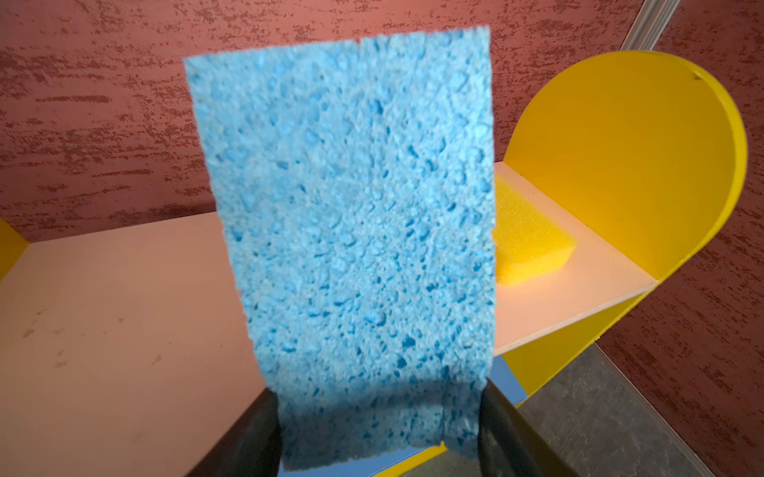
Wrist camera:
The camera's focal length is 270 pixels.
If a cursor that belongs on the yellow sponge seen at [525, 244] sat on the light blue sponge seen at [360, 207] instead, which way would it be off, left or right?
Left.
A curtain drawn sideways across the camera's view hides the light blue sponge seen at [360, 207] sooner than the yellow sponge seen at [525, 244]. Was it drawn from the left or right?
Left.
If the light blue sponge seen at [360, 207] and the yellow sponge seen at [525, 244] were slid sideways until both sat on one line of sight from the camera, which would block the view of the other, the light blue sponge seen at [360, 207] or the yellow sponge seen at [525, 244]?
The light blue sponge.
